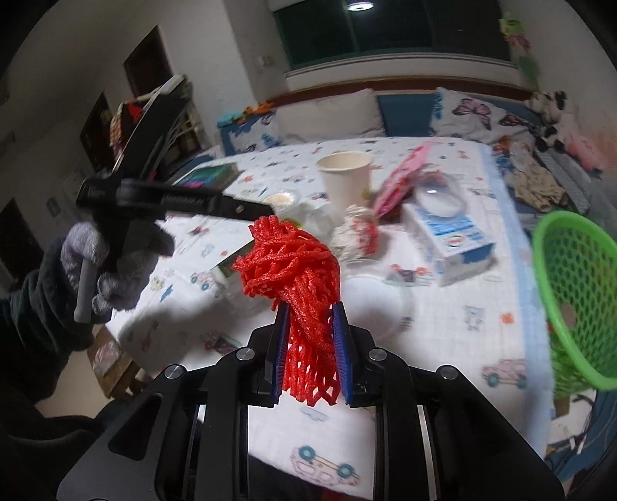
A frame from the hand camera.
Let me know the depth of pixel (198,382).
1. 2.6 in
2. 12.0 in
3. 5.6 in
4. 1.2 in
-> 1
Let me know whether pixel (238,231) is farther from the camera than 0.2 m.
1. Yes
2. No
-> 1
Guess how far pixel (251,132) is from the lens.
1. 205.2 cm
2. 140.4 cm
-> 2
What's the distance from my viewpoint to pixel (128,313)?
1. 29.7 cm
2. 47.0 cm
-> 1
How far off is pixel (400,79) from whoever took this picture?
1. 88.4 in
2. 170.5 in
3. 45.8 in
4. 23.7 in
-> 3
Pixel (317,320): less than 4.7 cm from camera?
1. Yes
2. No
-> 2
